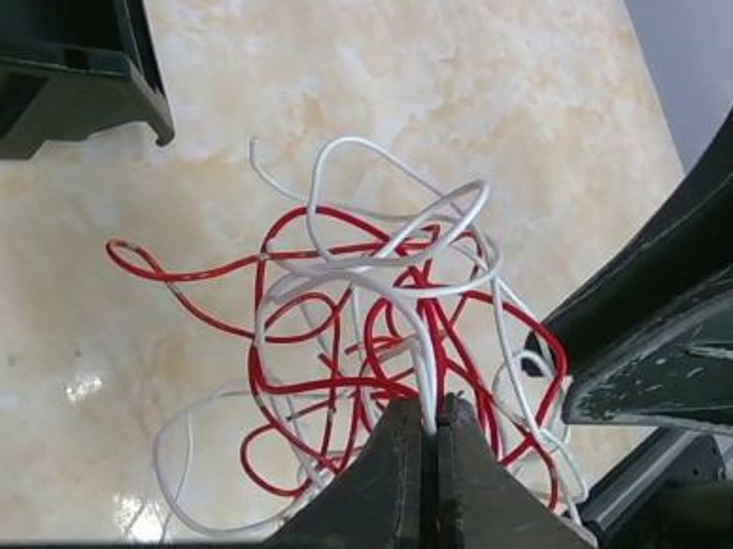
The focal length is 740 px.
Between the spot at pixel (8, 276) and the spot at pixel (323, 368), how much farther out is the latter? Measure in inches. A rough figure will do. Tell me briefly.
The spot at pixel (323, 368) sits 3 inches further back.
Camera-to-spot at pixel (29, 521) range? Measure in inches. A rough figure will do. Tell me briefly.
Maybe 11 inches.
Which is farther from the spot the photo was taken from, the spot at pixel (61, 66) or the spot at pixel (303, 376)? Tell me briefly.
The spot at pixel (303, 376), by depth.
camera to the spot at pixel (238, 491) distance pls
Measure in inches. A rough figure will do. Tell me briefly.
It's 13 inches away.
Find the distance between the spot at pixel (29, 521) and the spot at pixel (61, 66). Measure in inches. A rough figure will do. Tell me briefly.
Close to 6 inches.
